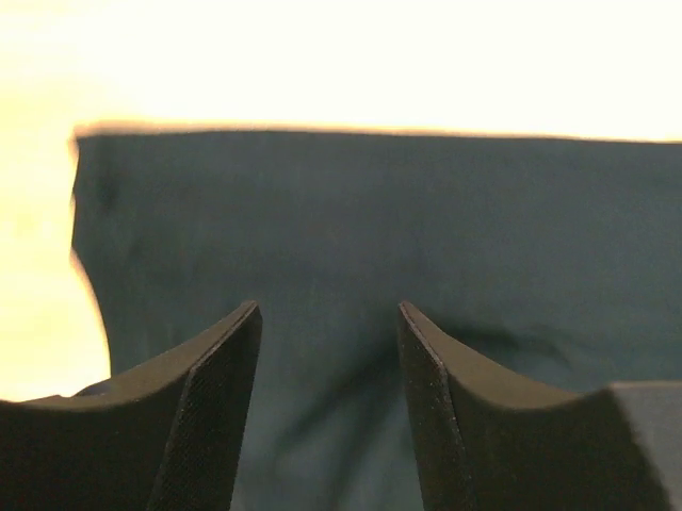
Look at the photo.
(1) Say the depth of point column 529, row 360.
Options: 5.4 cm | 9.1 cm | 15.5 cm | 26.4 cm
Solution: 26.4 cm
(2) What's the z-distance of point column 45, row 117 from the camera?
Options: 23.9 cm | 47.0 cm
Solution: 23.9 cm
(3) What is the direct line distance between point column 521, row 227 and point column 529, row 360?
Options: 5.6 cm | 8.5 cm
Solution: 8.5 cm
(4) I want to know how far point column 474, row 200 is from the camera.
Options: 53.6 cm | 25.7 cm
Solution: 25.7 cm
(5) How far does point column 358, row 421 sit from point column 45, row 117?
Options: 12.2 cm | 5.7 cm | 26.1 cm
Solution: 26.1 cm
